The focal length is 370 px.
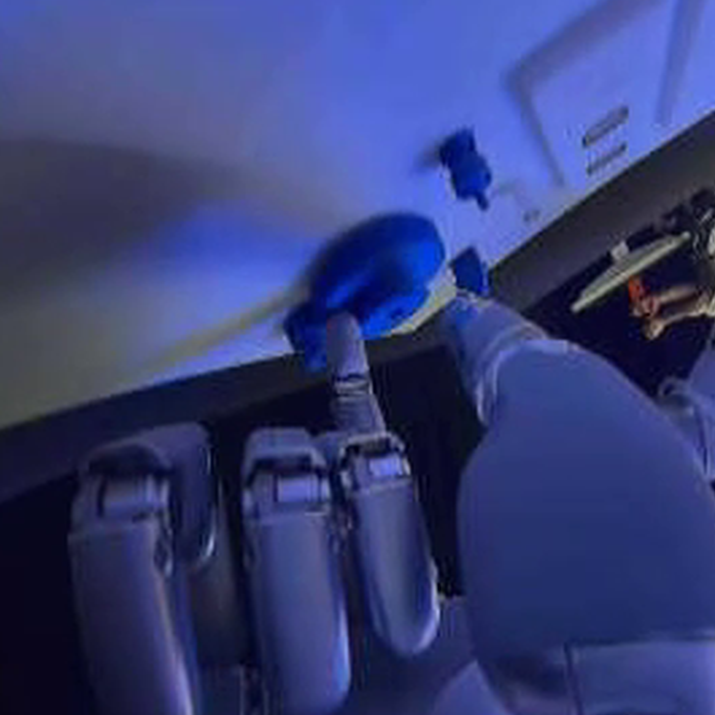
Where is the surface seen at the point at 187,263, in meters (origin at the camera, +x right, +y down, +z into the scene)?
(-0.051, -0.022, 0.104)

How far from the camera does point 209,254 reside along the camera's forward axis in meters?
0.106

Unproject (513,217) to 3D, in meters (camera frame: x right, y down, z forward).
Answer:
(0.088, -0.067, 0.192)

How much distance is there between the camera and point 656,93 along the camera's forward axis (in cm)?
10.6

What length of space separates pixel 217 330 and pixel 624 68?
170 millimetres

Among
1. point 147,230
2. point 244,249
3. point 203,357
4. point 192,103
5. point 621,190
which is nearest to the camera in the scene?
point 192,103

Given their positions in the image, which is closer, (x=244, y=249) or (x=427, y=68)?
(x=427, y=68)

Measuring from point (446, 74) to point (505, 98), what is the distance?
0.029 m

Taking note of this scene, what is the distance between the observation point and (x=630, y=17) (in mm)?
67

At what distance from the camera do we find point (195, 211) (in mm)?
89

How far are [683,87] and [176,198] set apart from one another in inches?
7.97

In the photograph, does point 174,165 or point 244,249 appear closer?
point 174,165

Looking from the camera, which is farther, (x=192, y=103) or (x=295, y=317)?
(x=295, y=317)

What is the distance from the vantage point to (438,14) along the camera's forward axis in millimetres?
66

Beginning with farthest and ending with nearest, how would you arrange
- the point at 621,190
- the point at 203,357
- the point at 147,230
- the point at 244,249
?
1. the point at 621,190
2. the point at 203,357
3. the point at 244,249
4. the point at 147,230

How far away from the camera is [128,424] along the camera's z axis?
0.561 feet

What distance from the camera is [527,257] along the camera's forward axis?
0.964 feet

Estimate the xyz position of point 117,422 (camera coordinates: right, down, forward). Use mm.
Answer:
(-119, 22, 161)

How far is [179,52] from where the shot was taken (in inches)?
2.03

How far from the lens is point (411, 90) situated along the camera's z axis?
0.085 metres

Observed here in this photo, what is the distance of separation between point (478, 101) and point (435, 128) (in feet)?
0.049
